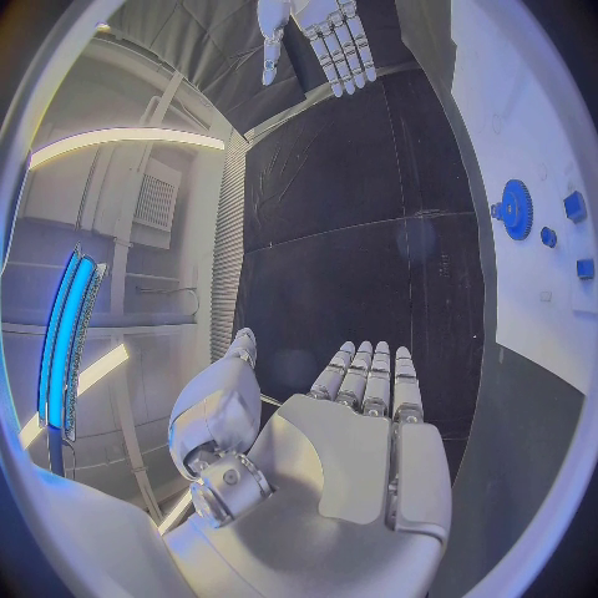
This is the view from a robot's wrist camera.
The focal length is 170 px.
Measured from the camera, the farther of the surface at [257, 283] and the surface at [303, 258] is the surface at [257, 283].
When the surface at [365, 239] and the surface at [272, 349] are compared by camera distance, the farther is the surface at [272, 349].
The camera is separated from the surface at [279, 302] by 0.88 m.
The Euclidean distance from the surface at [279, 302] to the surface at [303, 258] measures 0.22 m.
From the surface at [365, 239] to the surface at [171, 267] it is 1.61 m.
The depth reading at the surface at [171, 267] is 1.29 m.
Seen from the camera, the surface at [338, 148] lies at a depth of 0.75 m.
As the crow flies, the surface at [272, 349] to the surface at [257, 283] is 0.32 m.
